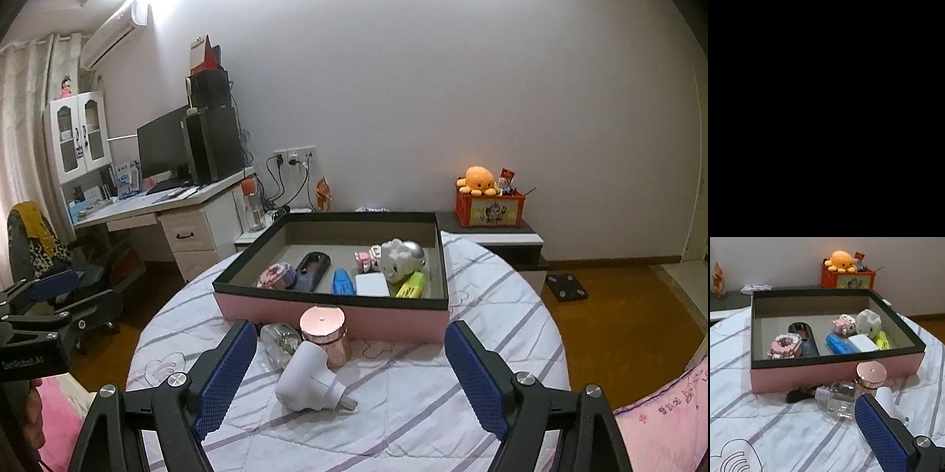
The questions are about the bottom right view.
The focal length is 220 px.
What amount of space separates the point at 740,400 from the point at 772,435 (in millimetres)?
71

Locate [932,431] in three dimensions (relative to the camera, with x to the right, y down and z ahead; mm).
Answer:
(158, 110, 273)

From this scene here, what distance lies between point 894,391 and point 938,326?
7.069ft

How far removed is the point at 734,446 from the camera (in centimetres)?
21.8

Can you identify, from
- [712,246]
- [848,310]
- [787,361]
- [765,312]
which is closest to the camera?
[787,361]

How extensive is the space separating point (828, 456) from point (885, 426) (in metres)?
0.167

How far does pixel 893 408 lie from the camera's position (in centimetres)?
25.2

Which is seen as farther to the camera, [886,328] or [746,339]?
[886,328]

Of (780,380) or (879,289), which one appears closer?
(780,380)

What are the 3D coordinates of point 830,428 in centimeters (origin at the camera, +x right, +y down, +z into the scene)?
(0.8, 9.2, 26.6)

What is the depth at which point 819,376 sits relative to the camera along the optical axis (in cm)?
30.1

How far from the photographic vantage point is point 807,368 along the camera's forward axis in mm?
288

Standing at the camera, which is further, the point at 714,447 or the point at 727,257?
the point at 727,257

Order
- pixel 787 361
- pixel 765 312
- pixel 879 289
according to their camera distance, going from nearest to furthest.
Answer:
1. pixel 787 361
2. pixel 765 312
3. pixel 879 289

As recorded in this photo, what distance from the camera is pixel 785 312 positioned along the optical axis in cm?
46.7

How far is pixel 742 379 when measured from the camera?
30.4 centimetres

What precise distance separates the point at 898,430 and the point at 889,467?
0.053 ft

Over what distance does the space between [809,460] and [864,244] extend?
155.2 cm

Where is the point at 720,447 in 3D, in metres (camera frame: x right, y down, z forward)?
(-0.113, 0.111, 0.212)

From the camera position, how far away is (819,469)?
0.218 metres

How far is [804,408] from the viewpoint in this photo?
0.284 meters

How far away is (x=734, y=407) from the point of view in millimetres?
262

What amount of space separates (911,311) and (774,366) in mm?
2031
